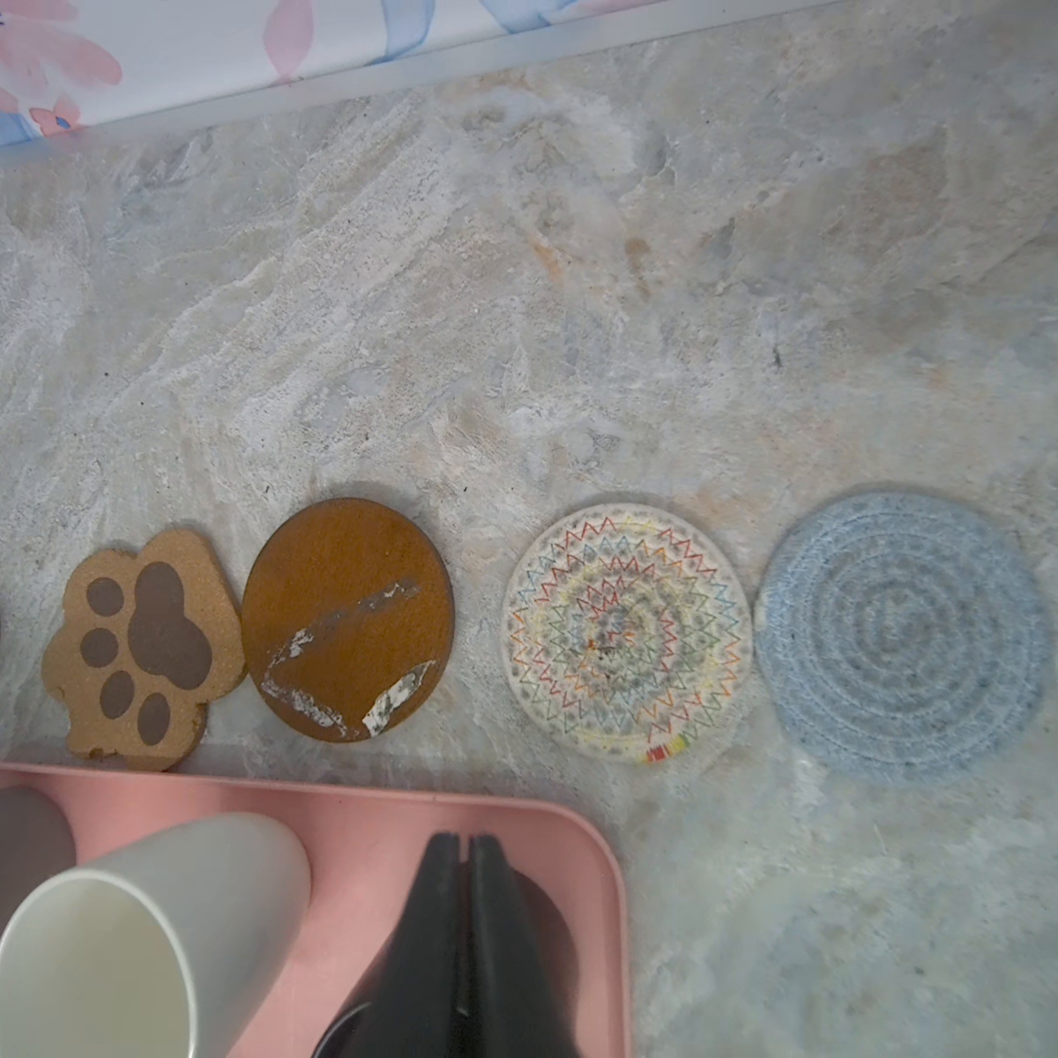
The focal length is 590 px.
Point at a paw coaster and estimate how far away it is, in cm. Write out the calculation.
Position in the image: (145, 648)
Endpoints: (110, 549), (176, 763)
Size in pixels = √((176 − 110)² + (763 − 549)²) = 224 px
True size ≈ 11.6 cm
Distance from the camera = focal length × true size / size in pixels = 590 × 11.6 / 224 = 30.6 cm
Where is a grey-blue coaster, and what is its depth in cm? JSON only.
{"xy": [904, 644], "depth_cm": 24.2}
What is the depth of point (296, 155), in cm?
34.5
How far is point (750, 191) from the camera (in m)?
0.280
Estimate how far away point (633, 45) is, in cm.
30.2
